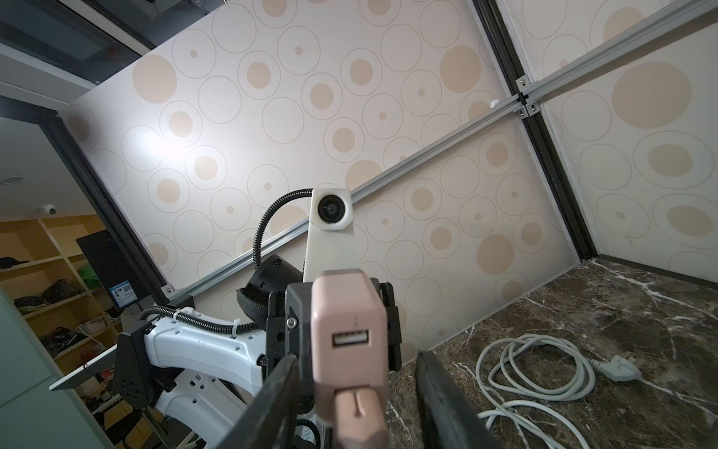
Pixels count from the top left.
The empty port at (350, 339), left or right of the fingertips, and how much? 0.002 m left.
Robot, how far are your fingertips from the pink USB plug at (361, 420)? Around 0.021 m.
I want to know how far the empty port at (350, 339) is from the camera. Around 0.087 m.
